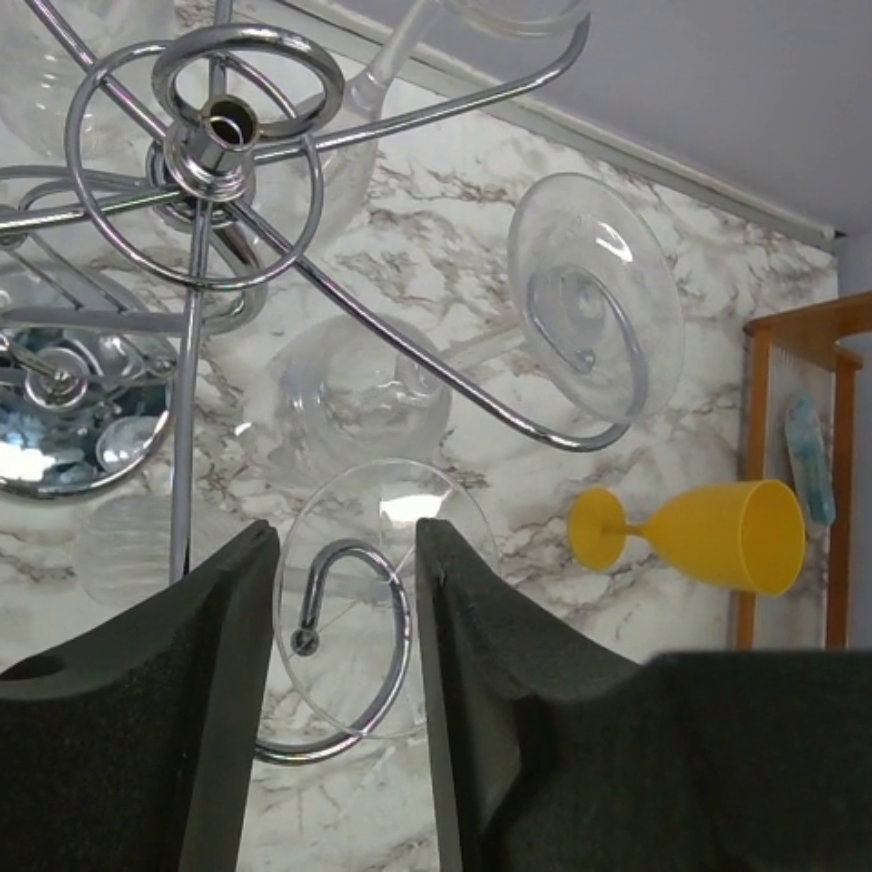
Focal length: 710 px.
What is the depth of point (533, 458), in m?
0.617
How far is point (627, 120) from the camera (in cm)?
69.4
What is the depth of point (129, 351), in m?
0.432
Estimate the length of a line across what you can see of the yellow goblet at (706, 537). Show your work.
Physical size ≈ 18.2 cm
Edges: (569, 537), (803, 537)
Size in pixels = 803 − 569 = 234 px
